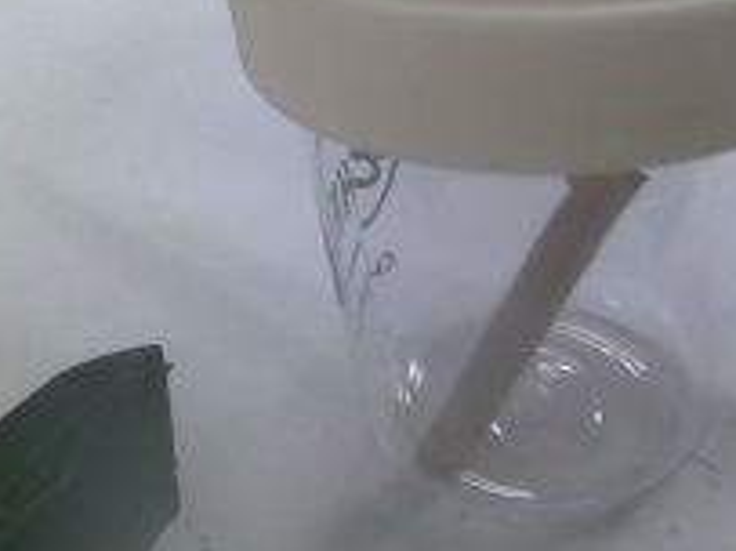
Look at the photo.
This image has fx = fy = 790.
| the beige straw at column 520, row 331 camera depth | 132 millimetres |
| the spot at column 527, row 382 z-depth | 171 millimetres |
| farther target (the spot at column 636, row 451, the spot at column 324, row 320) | the spot at column 324, row 320 |
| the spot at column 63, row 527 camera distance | 71 millimetres |
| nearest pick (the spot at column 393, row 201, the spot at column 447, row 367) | the spot at column 447, row 367 |
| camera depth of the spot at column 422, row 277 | 204 millimetres |
